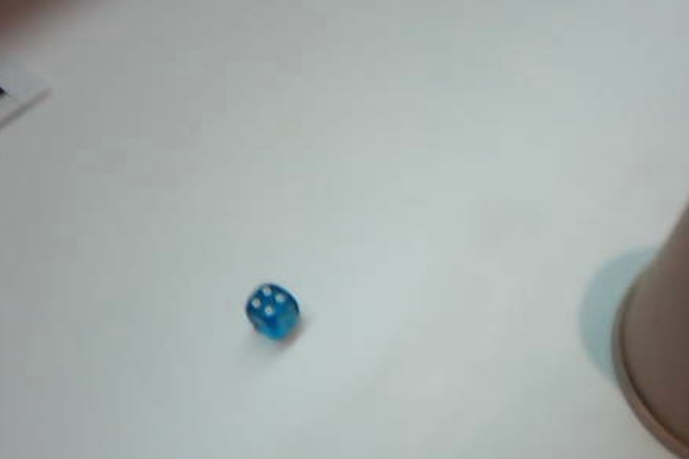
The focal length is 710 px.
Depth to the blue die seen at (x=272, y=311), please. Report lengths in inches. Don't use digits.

eight inches

